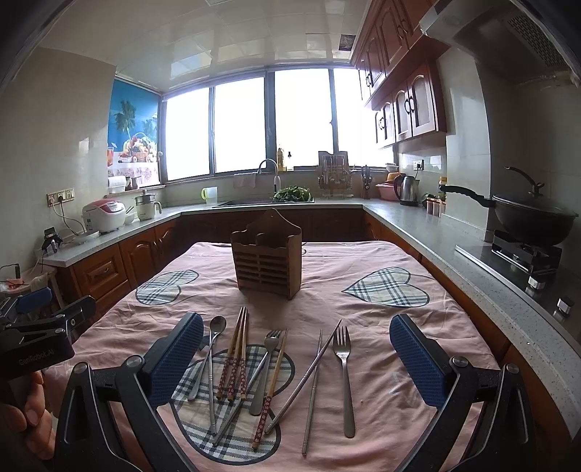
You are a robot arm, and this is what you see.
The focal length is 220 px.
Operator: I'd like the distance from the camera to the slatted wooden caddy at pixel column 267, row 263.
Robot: 18.7in
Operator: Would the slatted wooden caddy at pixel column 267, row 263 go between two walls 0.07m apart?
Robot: No
